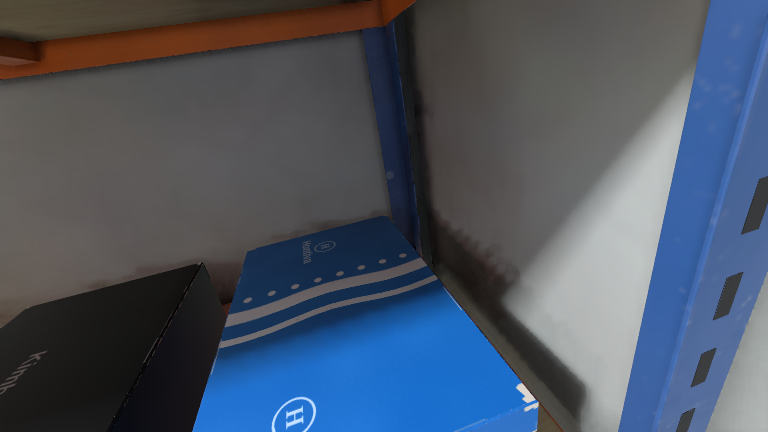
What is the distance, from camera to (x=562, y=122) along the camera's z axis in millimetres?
233

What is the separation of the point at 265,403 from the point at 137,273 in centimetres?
41.8

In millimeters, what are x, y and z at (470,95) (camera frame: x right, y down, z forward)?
(96, -134, 343)

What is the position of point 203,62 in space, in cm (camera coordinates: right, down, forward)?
(-24.5, -20.8, 41.8)

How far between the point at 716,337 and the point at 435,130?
0.38 m

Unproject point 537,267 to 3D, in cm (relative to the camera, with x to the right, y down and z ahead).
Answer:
(15.2, 5.1, 30.5)

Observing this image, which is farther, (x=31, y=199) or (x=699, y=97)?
(x=31, y=199)

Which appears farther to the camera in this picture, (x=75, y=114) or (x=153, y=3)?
(x=75, y=114)

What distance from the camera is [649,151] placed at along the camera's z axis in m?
0.18

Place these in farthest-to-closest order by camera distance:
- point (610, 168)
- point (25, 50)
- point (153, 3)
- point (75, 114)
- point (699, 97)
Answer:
point (75, 114)
point (25, 50)
point (153, 3)
point (610, 168)
point (699, 97)

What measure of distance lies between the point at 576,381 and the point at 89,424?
0.40 m

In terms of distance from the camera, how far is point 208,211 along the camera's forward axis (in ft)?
1.59

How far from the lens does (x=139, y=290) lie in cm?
38.3

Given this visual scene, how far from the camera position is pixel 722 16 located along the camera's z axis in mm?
113

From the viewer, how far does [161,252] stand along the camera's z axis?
0.49m

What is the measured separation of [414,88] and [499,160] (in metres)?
0.24

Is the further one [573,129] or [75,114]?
[75,114]

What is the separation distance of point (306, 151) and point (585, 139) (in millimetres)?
387

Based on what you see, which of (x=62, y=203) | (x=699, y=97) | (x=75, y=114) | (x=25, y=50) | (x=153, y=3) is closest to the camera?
(x=699, y=97)

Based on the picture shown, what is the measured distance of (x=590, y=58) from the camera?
0.20m

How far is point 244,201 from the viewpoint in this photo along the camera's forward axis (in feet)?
1.62

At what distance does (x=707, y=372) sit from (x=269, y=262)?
0.39 metres

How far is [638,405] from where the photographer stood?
0.19 m
